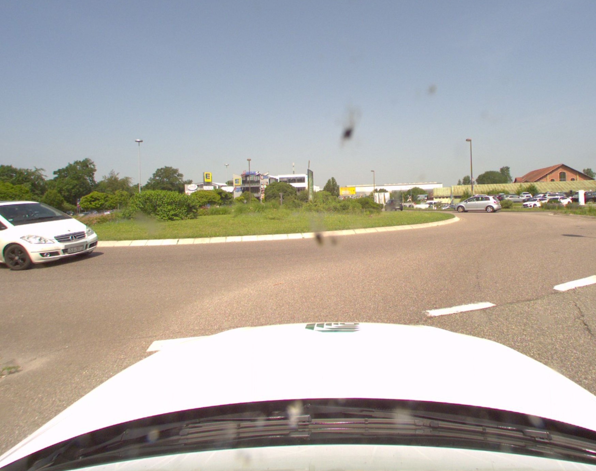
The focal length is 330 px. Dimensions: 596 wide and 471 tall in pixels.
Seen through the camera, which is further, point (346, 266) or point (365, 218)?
point (365, 218)

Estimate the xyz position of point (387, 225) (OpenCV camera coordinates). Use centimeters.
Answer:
(376, -43, 1353)

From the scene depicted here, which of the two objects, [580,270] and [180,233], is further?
[180,233]

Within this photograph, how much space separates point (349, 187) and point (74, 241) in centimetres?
4152

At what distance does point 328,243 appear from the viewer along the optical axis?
9951 mm

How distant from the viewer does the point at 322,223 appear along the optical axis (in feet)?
47.0

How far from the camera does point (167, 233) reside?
12619 mm

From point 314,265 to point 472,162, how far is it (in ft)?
117

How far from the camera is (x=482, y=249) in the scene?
8338 millimetres

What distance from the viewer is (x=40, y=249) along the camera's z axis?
8.45 metres

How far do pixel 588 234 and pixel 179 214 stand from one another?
18766 mm

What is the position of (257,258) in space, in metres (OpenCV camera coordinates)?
(-0.94, 0.53, 8.13)

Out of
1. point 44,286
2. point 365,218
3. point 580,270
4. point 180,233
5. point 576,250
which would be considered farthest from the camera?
point 365,218

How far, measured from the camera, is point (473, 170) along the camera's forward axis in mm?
35687

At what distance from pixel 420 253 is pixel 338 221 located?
7315 millimetres

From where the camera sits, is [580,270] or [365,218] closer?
[580,270]

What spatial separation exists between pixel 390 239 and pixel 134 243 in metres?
8.28

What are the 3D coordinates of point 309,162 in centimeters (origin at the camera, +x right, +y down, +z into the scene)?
(86, -523, 2365)

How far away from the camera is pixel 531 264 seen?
6.56m

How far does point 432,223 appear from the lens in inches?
585

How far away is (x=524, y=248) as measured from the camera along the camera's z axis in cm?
827

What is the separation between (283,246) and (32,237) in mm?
5971

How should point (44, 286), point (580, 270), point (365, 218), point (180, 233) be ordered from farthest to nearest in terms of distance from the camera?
1. point (365, 218)
2. point (180, 233)
3. point (44, 286)
4. point (580, 270)
